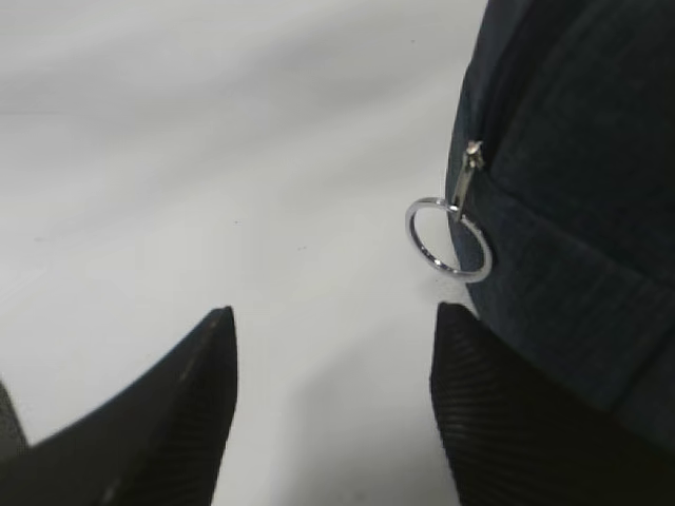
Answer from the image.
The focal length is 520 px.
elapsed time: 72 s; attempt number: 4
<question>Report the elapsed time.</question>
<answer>The elapsed time is 72 seconds.</answer>
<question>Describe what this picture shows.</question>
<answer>A silver ring on a zipper pull hangs from dark fabric over a white surface, with two dark gripper fingers at the bottom of the view.</answer>
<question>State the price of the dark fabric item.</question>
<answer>Can't tell from the photo</answer>
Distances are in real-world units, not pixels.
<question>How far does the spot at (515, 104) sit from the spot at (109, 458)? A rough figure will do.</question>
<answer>98 millimetres</answer>
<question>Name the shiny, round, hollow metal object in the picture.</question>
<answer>A metal ring</answer>
